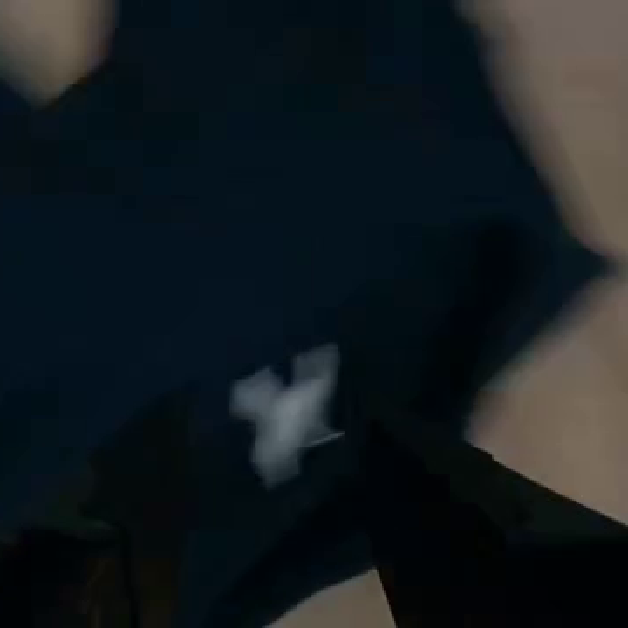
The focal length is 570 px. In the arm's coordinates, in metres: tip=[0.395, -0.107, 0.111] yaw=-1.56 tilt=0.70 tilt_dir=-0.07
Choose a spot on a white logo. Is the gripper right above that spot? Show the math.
White logo: at (283, 416)
Spot straight below the gripper: (241, 470)
Offset right in the picture ≈ 0.015 m
Offset up in the picture ≈ 0.020 m
Picture right, in the arm's axes = (cos(yaw), sin(yaw)) = (cos(-1.56), sin(-1.56)) = (0.011, -1.000)
Picture up, in the arm's axes = (-sin(yaw), cos(yaw)) = (1.000, 0.011)
Move = offset right · picture right + offset up · picture up = 0.015 · (0.011, -1.000) + 0.020 · (1.000, 0.011) = (0.020, -0.015) m
New position = tip + move = (0.395, -0.107) + (0.020, -0.015) = (0.415, -0.122) m
Distance to move = √(0.020² + (-0.015)²) = 0.025 m
Lined up (within 0.02 m)? 0.025 ≥ 0.02, so no
